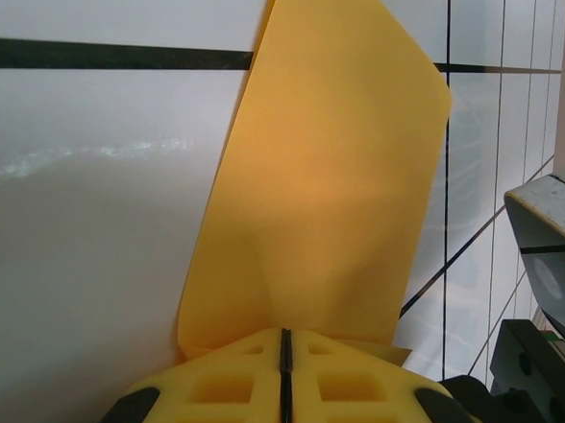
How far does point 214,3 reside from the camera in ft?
0.249

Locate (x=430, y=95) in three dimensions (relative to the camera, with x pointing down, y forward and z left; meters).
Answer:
(-0.049, 0.160, -0.063)

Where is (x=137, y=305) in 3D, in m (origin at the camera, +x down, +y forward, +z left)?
(0.018, 0.071, 0.027)

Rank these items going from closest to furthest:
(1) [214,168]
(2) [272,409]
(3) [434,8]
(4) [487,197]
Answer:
(2) [272,409], (1) [214,168], (3) [434,8], (4) [487,197]

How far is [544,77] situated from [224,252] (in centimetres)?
41.9

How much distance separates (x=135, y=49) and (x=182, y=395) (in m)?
0.059

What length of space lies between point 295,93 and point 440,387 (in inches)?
2.85

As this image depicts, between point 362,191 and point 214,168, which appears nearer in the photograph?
point 214,168

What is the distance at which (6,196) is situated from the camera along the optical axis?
53 mm

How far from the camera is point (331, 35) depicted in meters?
0.105

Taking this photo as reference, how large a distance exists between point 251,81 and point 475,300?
0.235 m

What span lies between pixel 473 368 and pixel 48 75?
30.6 centimetres

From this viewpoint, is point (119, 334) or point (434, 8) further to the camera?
point (434, 8)

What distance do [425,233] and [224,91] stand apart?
0.127 metres

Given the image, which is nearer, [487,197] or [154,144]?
[154,144]

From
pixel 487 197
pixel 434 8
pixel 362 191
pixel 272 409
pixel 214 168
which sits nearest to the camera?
pixel 272 409

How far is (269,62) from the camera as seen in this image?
89 millimetres

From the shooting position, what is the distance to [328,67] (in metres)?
0.105

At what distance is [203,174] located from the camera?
0.079 metres

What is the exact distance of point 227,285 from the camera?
8.7cm

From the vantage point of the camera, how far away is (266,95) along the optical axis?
89 mm

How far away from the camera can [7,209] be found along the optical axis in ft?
0.176

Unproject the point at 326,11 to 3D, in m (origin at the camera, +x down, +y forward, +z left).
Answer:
(-0.054, 0.102, -0.012)
